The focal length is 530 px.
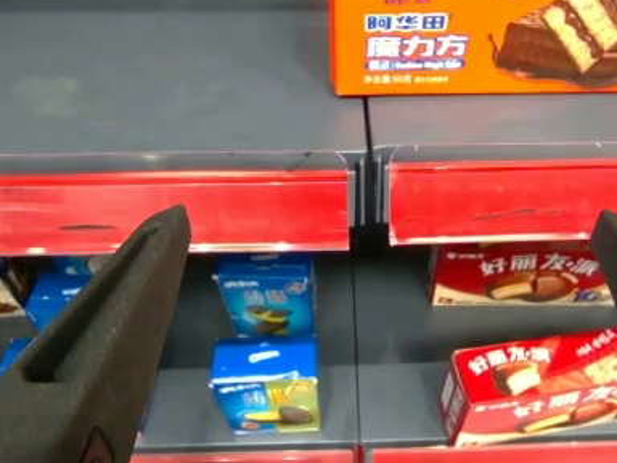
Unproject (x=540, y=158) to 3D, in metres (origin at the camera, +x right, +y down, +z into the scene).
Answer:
(0.114, -0.036, 0.248)

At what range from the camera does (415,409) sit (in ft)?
1.915

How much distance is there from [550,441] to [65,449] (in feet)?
1.932

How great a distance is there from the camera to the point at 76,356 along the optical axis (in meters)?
0.084

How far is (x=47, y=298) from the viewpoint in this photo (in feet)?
2.002

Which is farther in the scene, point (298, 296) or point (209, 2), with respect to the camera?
point (298, 296)

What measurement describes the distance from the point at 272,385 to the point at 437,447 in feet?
0.683

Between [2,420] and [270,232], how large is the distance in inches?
7.72

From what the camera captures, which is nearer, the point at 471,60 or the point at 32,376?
the point at 32,376

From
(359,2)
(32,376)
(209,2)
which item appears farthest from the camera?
(209,2)

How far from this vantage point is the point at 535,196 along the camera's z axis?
0.249 metres

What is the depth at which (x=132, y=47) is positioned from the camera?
326 millimetres

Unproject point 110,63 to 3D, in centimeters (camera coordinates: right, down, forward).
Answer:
(-11.3, -9.7, 31.6)

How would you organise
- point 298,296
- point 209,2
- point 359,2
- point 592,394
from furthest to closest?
point 298,296 → point 592,394 → point 209,2 → point 359,2

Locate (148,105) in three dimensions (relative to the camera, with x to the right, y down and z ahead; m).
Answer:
(-0.083, -0.066, 0.287)

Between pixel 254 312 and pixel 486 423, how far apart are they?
27.8 centimetres

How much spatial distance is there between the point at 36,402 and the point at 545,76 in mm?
269

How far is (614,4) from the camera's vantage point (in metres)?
0.234

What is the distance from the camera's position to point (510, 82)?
268mm

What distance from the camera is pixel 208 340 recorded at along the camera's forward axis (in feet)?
2.135

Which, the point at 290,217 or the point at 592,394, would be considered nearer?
the point at 290,217

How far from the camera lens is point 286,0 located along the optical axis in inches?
13.92

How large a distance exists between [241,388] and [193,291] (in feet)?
0.742
